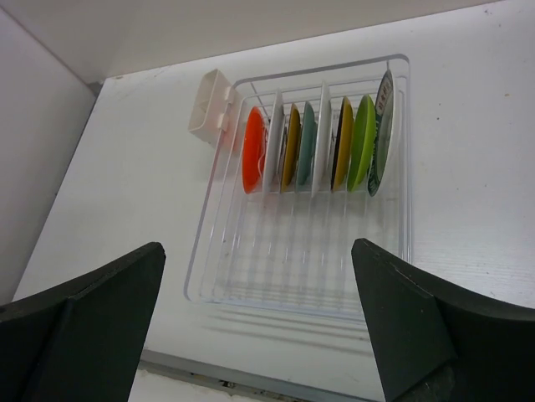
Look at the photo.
The green plate located at <363, 138> lies, in relation to the orange plate located at <255, 130>, on the right side of it in the image.
From the green plate located at <363, 138>, the spot where the yellow plate located at <294, 126> is lies, in the camera's frame, 0.088 meters left, 0.028 meters up and 0.049 meters forward.
